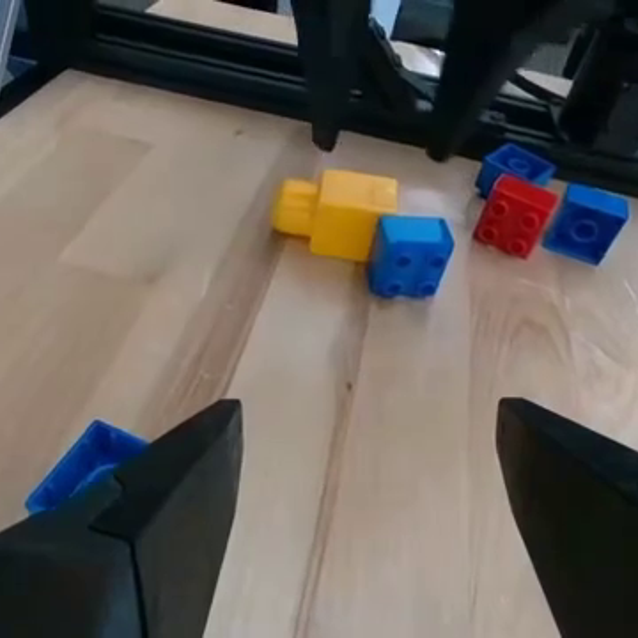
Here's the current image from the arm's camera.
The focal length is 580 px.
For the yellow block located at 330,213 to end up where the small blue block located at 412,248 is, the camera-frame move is 3 cm right, 2 cm down and 2 cm back.
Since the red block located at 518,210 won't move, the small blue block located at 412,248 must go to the right in the image to meet it.
